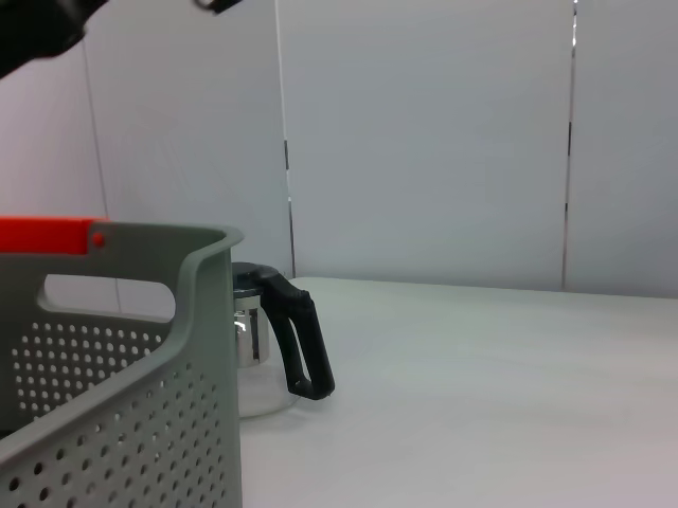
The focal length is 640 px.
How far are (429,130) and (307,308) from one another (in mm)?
424

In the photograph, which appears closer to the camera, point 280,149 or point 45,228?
point 45,228

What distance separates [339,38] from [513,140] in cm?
26.2

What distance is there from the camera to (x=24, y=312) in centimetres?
44.1

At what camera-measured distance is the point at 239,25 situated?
31.51 inches

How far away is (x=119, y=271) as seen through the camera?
40.6 cm

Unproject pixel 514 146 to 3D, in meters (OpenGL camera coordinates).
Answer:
(0.230, 0.141, -0.815)

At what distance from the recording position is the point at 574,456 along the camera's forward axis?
46.1cm

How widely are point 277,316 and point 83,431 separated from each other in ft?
0.933

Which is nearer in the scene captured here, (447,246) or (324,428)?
(324,428)

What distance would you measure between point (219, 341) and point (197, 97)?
47.7cm

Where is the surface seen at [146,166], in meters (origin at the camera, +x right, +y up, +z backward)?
(-0.194, 0.097, -0.680)

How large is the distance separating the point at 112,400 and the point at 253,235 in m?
0.628

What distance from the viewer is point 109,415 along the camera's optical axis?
9.98 inches

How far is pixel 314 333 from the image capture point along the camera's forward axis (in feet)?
1.672

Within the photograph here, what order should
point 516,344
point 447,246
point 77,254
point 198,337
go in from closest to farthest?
point 198,337 < point 77,254 < point 516,344 < point 447,246

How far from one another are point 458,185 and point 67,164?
482 mm

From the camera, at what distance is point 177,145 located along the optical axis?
71.9 cm

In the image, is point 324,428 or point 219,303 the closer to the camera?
point 219,303

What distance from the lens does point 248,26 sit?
817mm

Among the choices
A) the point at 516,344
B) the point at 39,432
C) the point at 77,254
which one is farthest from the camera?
the point at 516,344

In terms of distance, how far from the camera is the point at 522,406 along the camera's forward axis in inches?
21.06

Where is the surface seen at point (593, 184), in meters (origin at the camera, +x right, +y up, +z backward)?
(0.320, 0.090, -0.794)
